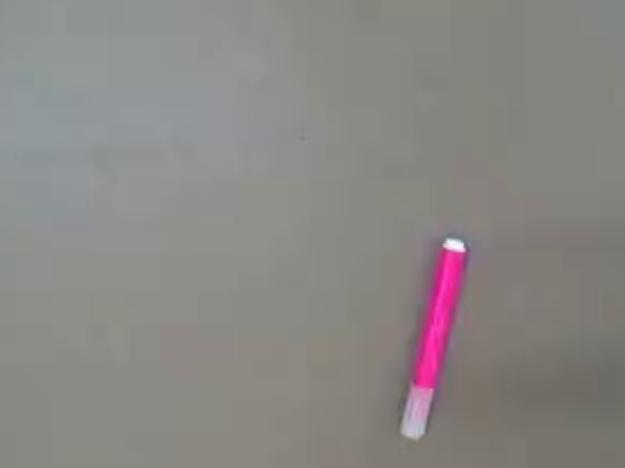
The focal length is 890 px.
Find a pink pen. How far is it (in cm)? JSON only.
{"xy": [430, 337], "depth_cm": 56.4}
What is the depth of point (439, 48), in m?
0.544
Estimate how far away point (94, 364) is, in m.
0.590
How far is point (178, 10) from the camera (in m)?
0.546
